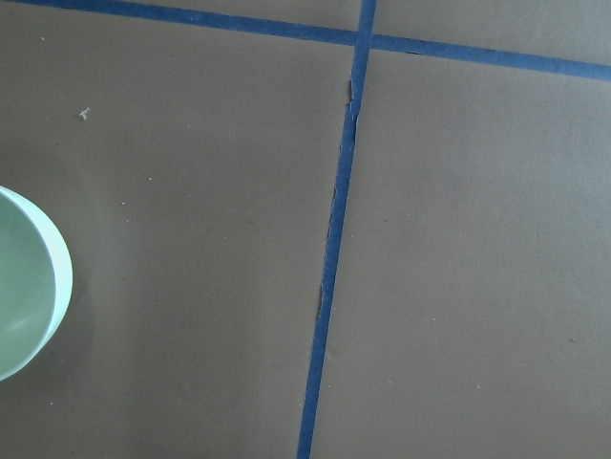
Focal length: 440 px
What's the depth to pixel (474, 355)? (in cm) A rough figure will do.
33 centimetres.
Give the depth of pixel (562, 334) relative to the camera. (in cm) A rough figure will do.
32 centimetres.
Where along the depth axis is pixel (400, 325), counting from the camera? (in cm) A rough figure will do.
32 centimetres.
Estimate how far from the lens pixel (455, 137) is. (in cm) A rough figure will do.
31 centimetres.
